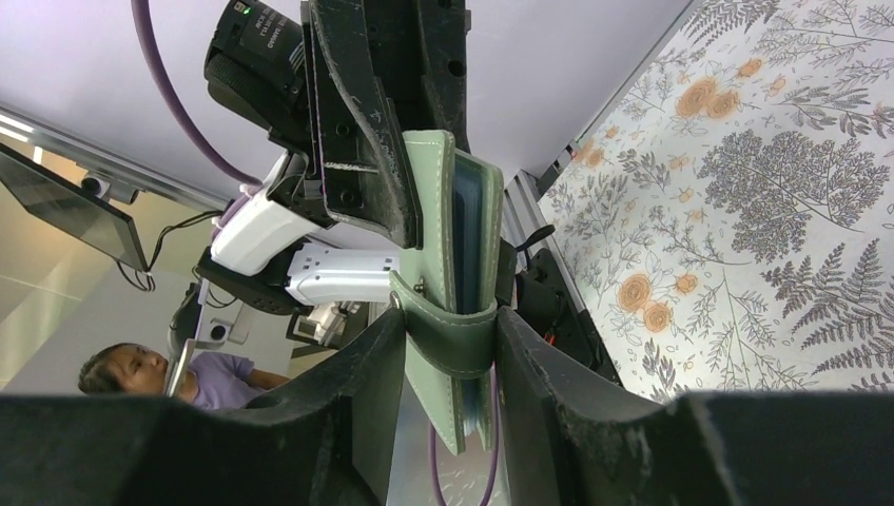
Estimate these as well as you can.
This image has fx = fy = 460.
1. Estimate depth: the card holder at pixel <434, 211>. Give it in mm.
around 138 millimeters
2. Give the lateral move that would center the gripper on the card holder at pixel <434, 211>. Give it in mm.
left 4 millimeters
